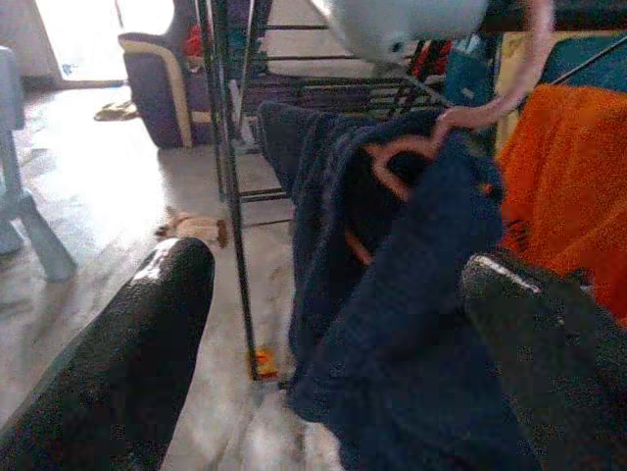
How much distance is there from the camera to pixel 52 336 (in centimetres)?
94.2

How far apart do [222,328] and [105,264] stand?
428mm

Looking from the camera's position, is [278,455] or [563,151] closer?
[563,151]

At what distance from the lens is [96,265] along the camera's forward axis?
1123mm

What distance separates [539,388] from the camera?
0.07 metres

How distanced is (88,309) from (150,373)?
1102mm

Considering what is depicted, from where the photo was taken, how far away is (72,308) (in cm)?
100.6

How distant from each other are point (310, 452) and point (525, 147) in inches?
26.11

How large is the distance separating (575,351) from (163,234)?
1.28 metres

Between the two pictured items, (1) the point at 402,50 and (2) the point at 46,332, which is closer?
(1) the point at 402,50

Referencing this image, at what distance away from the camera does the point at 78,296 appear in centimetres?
103.5

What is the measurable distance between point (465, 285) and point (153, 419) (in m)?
0.07

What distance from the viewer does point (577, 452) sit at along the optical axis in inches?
2.51

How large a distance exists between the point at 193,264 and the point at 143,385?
30 mm

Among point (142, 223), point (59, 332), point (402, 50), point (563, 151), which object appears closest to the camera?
point (402, 50)

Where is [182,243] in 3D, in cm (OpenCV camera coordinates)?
(-3.2, 0.2, 9.5)

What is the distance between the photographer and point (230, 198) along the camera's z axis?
2.356 ft

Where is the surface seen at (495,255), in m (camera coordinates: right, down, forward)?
(0.041, 0.005, 0.093)

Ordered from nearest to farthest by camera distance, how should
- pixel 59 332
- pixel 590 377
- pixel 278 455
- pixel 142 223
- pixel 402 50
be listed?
1. pixel 590 377
2. pixel 402 50
3. pixel 278 455
4. pixel 59 332
5. pixel 142 223

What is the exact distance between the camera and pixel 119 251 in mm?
1168

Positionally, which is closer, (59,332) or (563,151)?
(563,151)

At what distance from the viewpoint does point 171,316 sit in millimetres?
73

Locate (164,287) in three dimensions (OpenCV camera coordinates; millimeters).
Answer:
(-29, 10, 75)
